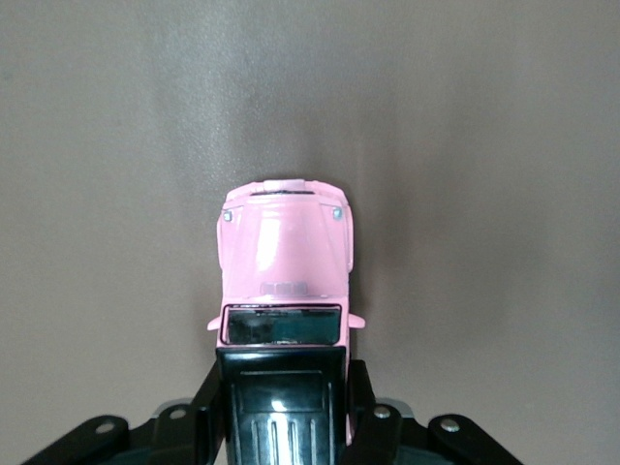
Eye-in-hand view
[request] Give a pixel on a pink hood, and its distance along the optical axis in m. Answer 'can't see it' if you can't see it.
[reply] column 284, row 246, 0.126 meters
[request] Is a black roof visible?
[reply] Yep.
